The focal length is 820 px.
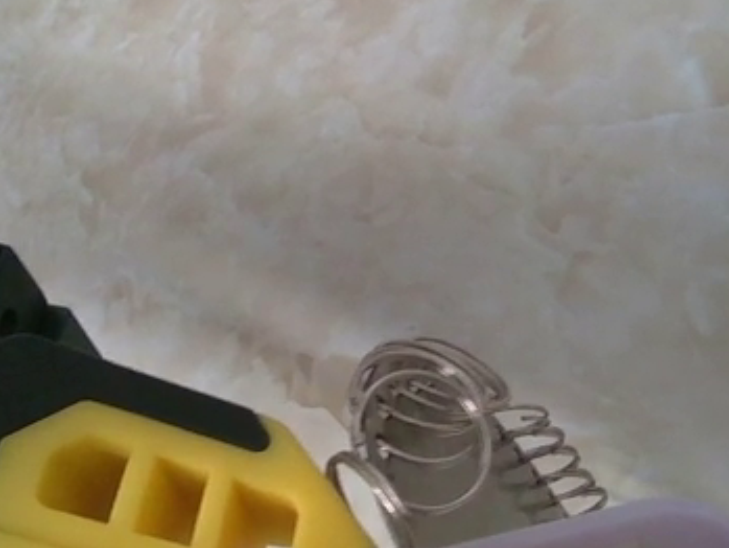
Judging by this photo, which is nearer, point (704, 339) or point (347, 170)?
point (704, 339)

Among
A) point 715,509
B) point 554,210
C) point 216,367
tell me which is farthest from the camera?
point 216,367

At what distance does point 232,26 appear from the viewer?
18.93 inches

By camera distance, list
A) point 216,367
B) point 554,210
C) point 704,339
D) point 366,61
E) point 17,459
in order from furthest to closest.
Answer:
point 366,61 > point 216,367 > point 554,210 > point 704,339 > point 17,459

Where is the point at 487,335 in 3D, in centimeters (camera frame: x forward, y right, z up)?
(31.0, 4.6, -2.3)

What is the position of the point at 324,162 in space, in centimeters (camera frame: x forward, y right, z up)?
(39.5, -1.9, 5.3)

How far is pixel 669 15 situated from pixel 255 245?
8.10 inches

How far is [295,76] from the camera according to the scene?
1.421ft

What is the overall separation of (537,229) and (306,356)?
109mm

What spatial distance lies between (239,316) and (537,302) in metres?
0.141

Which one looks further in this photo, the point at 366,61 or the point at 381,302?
the point at 366,61

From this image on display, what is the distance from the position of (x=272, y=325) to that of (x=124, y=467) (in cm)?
25.5

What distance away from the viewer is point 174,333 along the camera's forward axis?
0.393 m

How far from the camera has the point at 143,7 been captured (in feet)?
1.775

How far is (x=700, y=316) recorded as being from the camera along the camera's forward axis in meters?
0.275

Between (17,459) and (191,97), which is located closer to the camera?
(17,459)

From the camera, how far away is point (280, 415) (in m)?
0.341

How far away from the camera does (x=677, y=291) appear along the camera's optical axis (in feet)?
0.926

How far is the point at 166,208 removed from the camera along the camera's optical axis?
438 mm

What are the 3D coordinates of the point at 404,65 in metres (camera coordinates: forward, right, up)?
(0.397, 0.019, 0.100)

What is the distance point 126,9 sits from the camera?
1.810 ft

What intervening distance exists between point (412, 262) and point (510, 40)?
113mm

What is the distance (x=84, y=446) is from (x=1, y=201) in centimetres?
46.4
